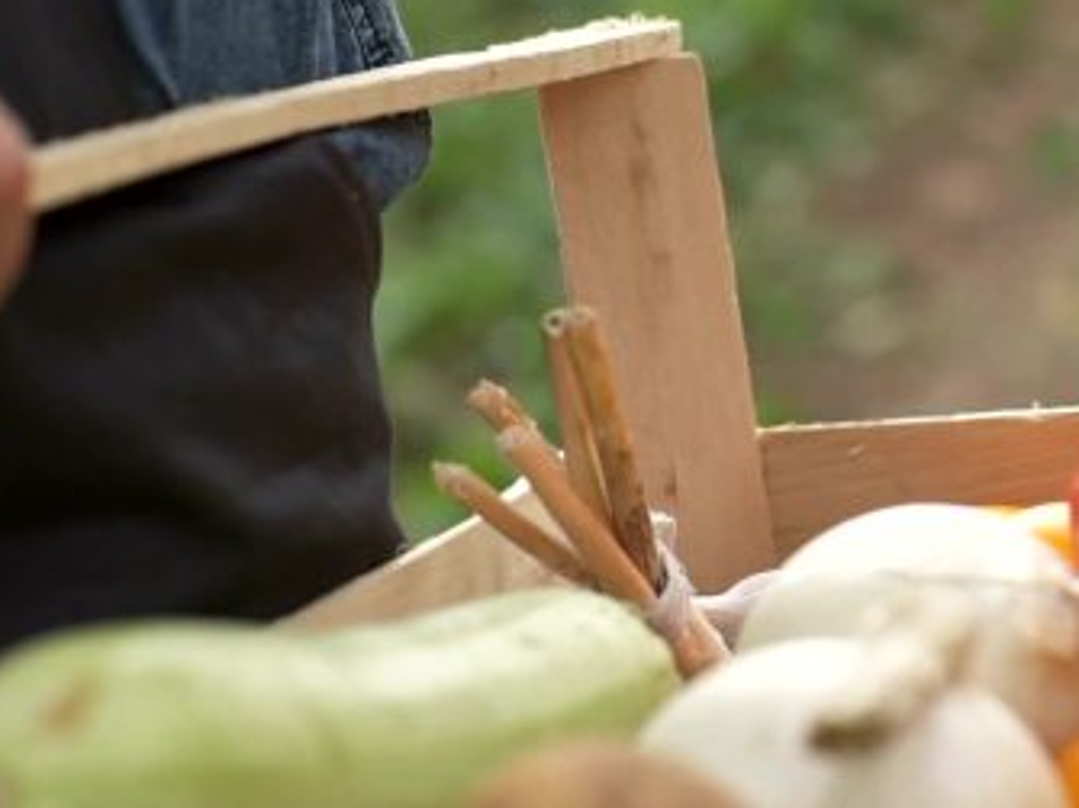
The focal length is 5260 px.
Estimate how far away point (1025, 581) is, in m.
1.06
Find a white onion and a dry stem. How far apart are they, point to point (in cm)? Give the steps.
White onion: at (967, 577), depth ≈ 106.1 cm
Dry stem: at (610, 439), depth ≈ 112.4 cm
Gap in the image plane ≈ 8.1 cm
Depth gap = 112.4 - 106.1 = 6.3 cm
Straight-line distance = √(gap in the image plane² + depth gap²) = √(8.1² + 6.3²) = 10.3 cm
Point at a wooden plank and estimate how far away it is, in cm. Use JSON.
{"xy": [330, 104], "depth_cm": 108.8}
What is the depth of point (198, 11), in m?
1.19
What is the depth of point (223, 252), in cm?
111.0
